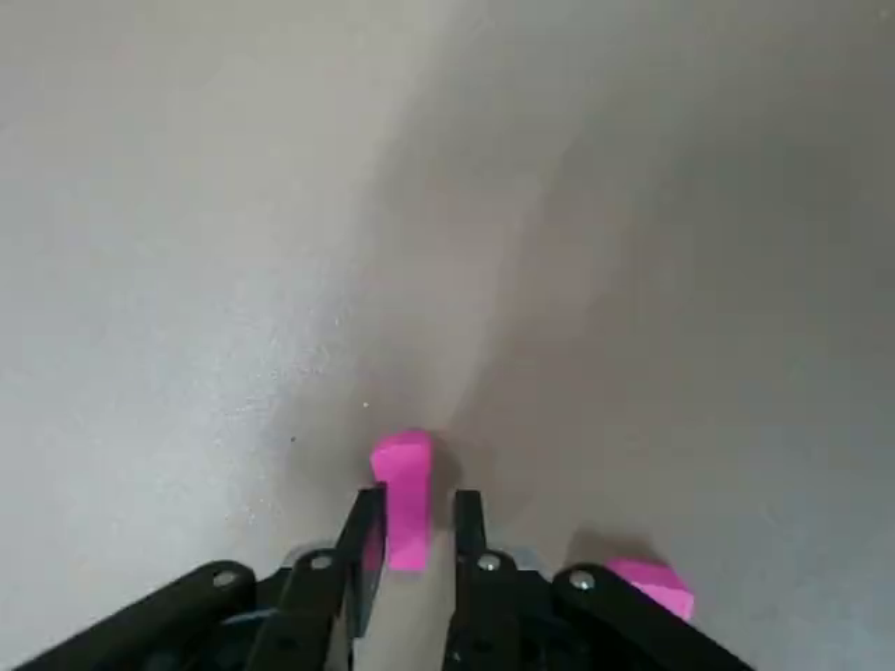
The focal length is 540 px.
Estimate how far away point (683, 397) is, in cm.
15.7
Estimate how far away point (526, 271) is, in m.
0.15
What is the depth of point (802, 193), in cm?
14.9
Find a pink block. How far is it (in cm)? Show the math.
Pixel: (402, 455)
Endpoints: (401, 434), (401, 569)
Apparent size = 569 - 434 = 135 px
Real size ≈ 4.0 cm
Depth = focal length × real size / apparent size = 540 × 4.0 / 135 = 16.0 cm
